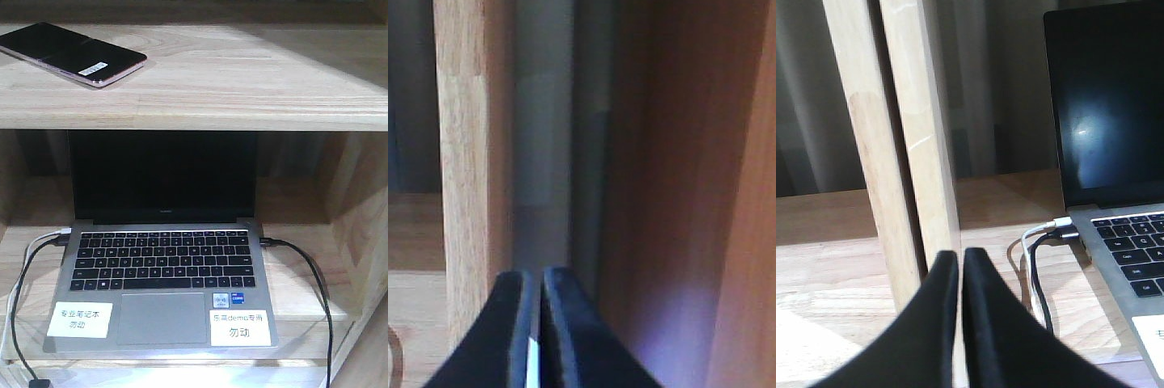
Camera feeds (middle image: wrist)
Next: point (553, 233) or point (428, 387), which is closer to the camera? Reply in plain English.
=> The closer one is point (428, 387).
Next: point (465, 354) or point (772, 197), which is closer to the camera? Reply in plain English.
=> The closer one is point (465, 354).
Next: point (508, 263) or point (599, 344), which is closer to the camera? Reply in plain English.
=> The closer one is point (599, 344).
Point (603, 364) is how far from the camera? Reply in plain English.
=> Roughly 0.084 m.
